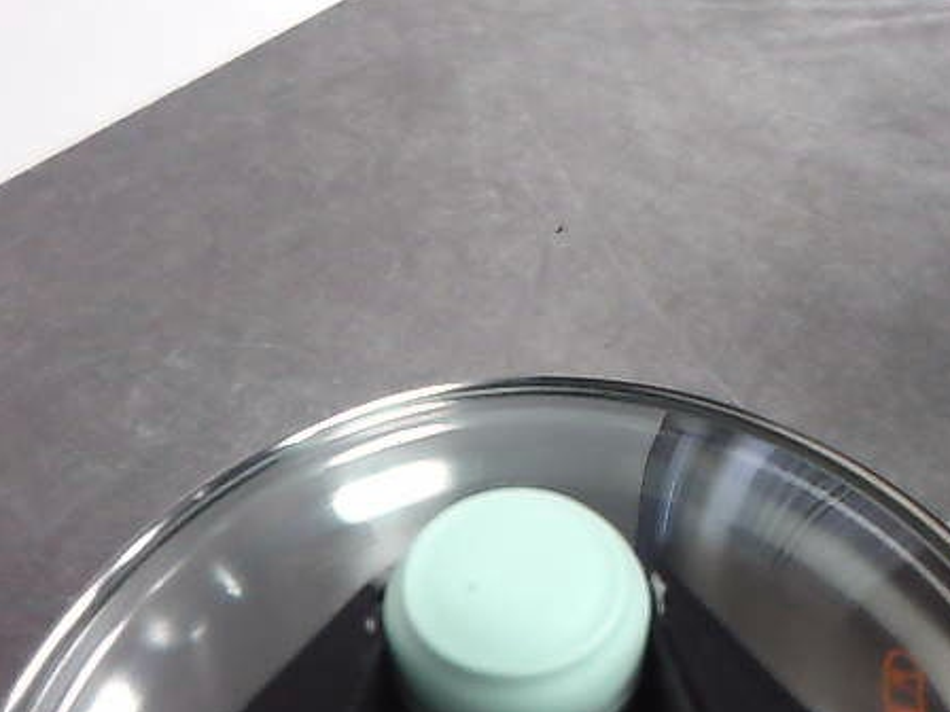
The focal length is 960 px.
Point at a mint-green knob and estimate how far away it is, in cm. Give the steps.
Location: (518, 590)
Endpoints: (384, 618), (647, 618)
Span in pixels = 647 − 384 = 263 px
Physical span ≈ 2.8 cm
Depth = focal length × physical span ÷ span in pixels = 960 × 2.8 ÷ 263 = 10.2 cm
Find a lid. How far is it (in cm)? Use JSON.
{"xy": [849, 590], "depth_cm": 15.7}
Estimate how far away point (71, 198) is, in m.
0.524
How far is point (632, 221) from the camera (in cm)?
48.7
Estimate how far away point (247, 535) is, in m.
0.164
